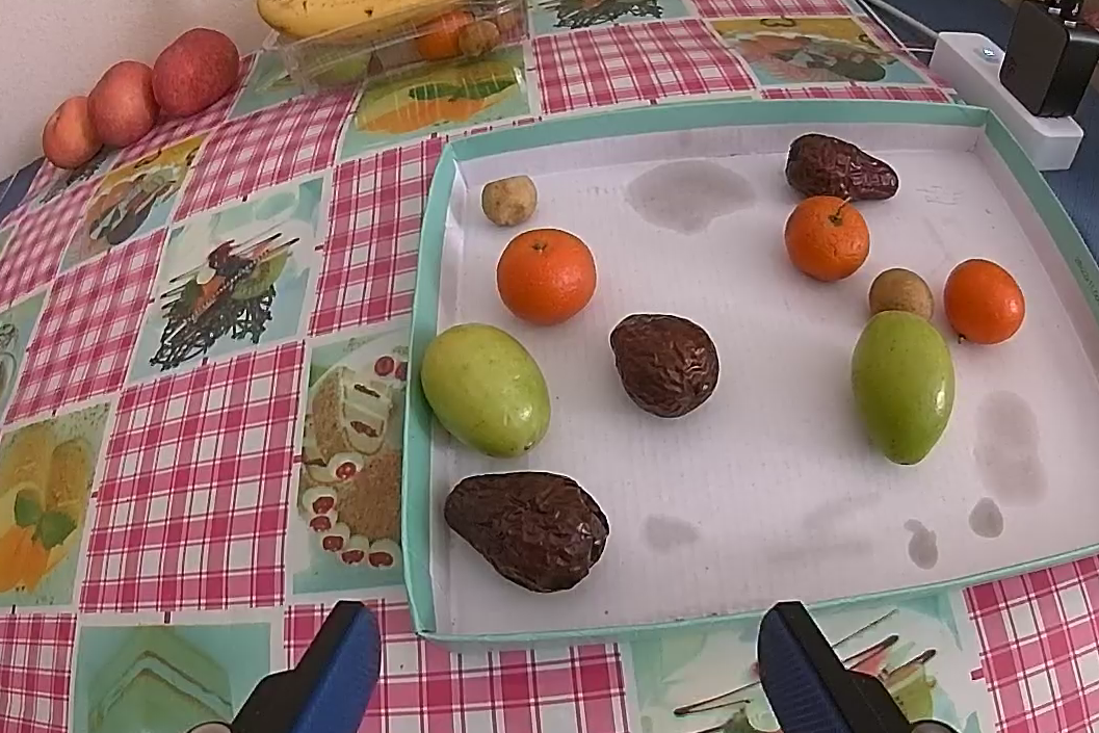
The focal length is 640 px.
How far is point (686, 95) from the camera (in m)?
0.317
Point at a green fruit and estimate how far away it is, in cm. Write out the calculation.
Position in the image: (486, 390)
Endpoints: (453, 325), (518, 455)
Size in pixels = √((518 - 453)² + (455 - 325)²) = 145 px
True size ≈ 5.2 cm
Depth = focal length × true size / size in pixels = 640 × 5.2 / 145 = 23.0 cm
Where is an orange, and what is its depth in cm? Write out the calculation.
Position in the image: (548, 276)
Endpoints: (497, 284), (596, 269)
Size in pixels = √((596 - 497)² + (284 - 269)²) = 100 px
True size ≈ 3.9 cm
Depth = focal length × true size / size in pixels = 640 × 3.9 / 100 = 25.0 cm
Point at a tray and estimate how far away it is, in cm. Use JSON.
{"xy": [1069, 245], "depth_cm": 22.0}
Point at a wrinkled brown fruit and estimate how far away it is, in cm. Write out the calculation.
Position in the image: (664, 376)
Endpoints: (619, 375), (716, 351)
Size in pixels = √((716 - 619)² + (375 - 351)²) = 100 px
True size ≈ 3.5 cm
Depth = focal length × true size / size in pixels = 640 × 3.5 / 100 = 22.4 cm
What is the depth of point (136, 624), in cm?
22.7
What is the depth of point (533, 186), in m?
0.280
